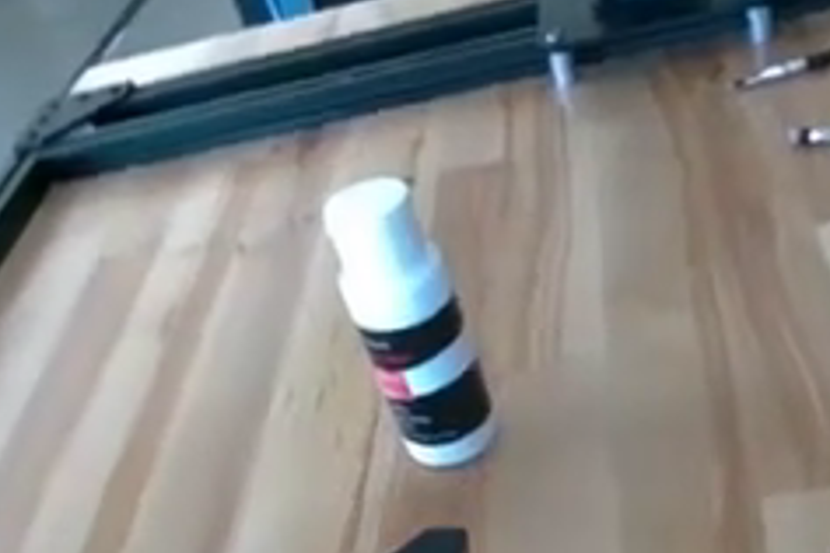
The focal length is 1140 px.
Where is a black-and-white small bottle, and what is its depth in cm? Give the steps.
Position in the image: (415, 327)
Edges: (361, 184), (458, 465)
Size in pixels = sqrt((458 - 361)^2 + (465 - 184)^2) = 297 px
Physical size ≈ 10.2 cm
Distance from the camera = focal length * physical size / size in pixels = 1140 * 10.2 / 297 = 39.2 cm
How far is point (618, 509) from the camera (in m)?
0.364
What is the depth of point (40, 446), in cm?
46.6
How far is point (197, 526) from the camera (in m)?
0.404
